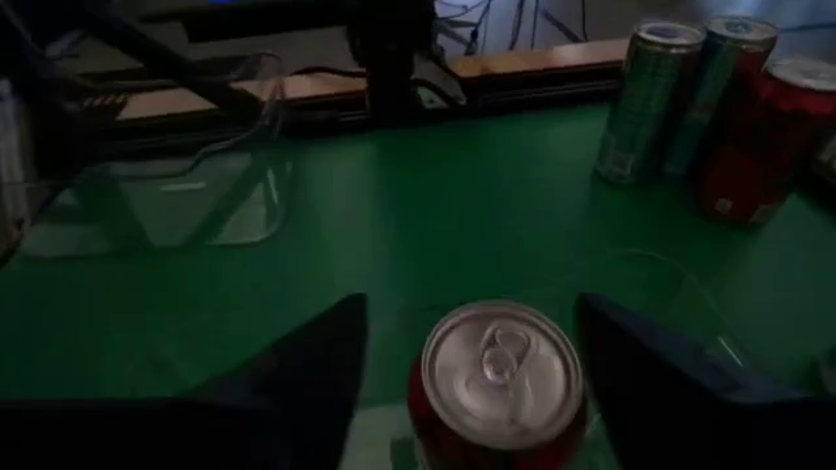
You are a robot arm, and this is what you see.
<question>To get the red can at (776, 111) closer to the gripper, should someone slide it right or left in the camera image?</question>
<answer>left</answer>
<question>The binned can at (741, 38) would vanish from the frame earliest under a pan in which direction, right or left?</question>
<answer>left</answer>
